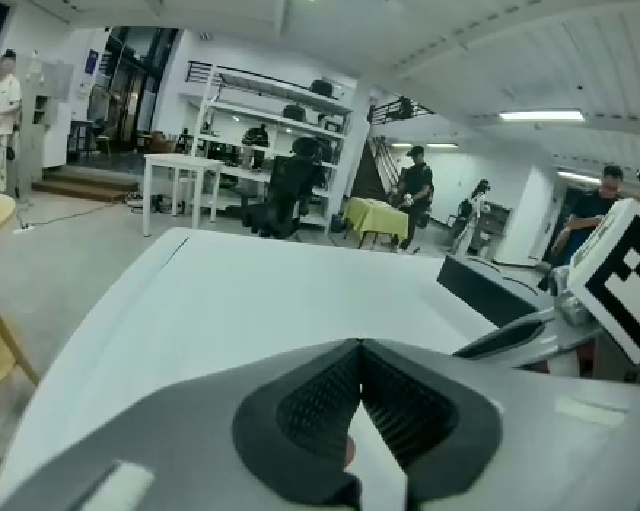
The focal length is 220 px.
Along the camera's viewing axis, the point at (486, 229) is 13.5 ft out.
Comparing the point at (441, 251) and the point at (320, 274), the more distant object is the point at (441, 251).
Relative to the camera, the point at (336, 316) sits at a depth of 1.0 ft.
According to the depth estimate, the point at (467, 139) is 13.9 ft from the camera.
